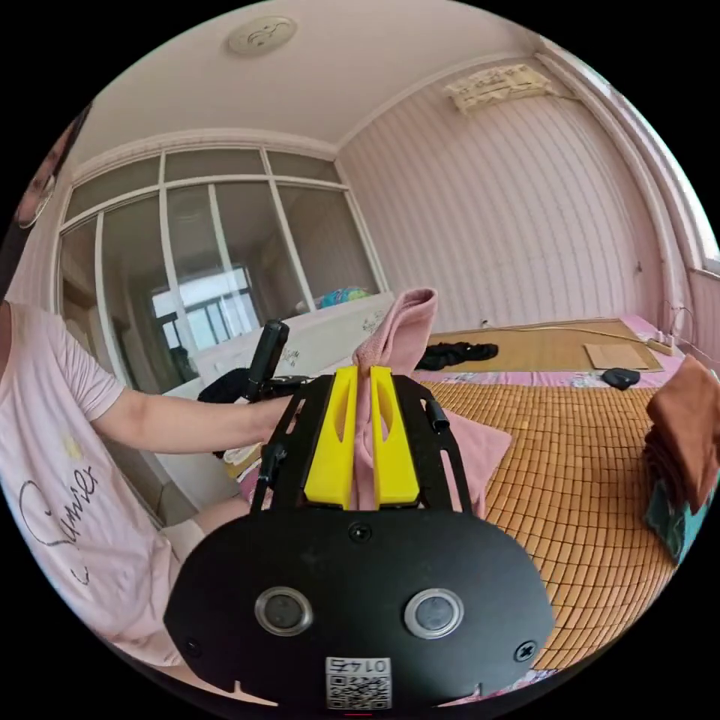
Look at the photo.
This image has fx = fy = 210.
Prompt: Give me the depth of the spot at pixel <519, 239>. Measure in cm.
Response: Somewhere near 117.0 cm.

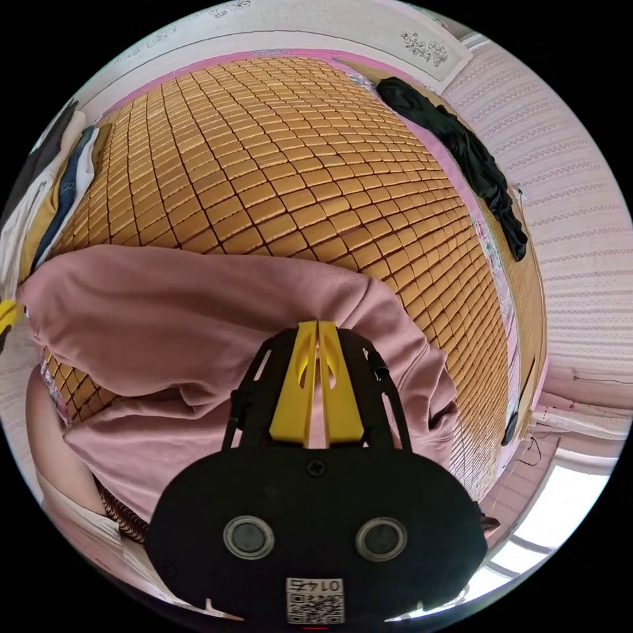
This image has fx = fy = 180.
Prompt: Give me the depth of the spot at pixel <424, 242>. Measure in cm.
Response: Somewhere near 23.2 cm.

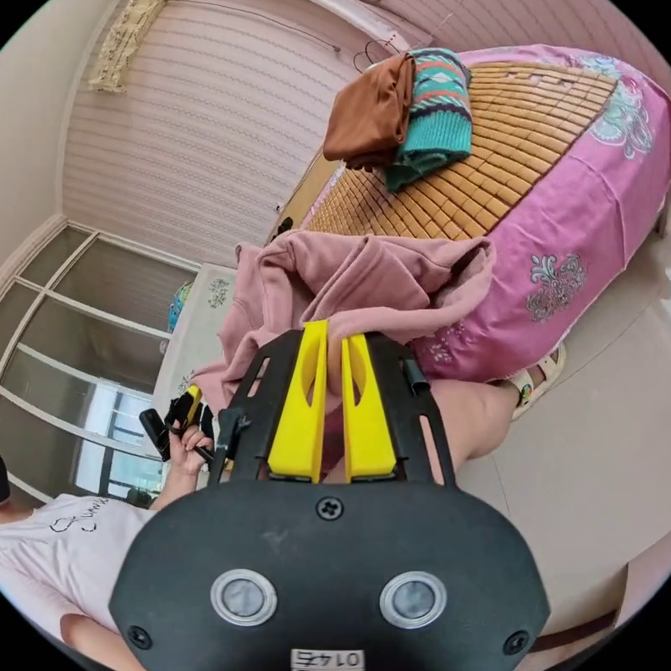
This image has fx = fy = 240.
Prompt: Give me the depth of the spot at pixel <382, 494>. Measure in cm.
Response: Somewhere near 4.8 cm.

